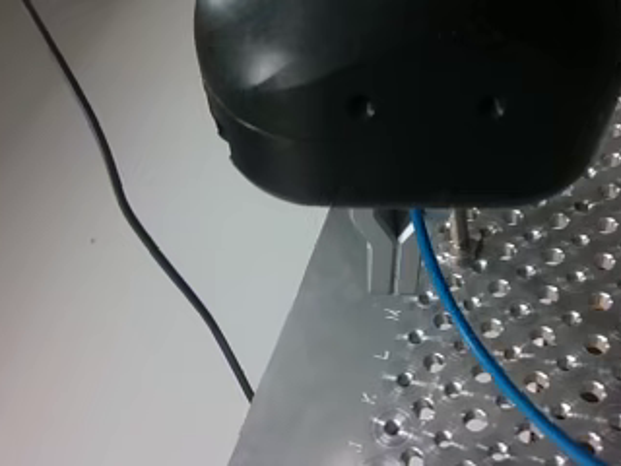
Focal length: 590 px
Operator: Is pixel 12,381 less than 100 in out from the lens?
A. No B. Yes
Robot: B.
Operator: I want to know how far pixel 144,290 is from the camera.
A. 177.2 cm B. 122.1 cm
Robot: B.
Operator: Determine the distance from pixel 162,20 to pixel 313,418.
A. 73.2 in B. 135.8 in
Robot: A.
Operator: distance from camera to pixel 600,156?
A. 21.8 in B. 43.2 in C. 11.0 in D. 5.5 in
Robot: C.
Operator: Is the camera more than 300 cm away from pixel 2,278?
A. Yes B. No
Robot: B.
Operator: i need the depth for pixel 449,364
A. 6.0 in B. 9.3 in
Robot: B.
